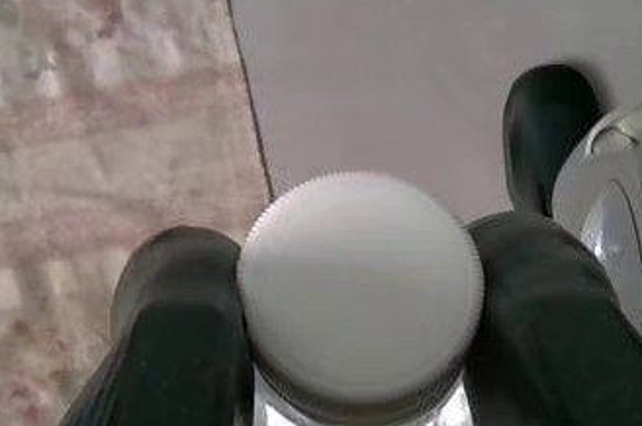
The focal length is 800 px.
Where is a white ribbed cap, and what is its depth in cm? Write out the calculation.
Location: (359, 268)
Edge pixels: (339, 175), (389, 420)
Size in pixels = √((389 - 339)² + (420 - 175)²) = 250 px
Real size ≈ 2.7 cm
Distance from the camera = focal length × real size / size in pixels = 800 × 2.7 / 250 = 8.6 cm
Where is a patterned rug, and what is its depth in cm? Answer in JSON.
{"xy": [24, 100], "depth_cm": 68.2}
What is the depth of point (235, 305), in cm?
7.8
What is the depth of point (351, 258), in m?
0.084
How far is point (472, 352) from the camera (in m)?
0.085
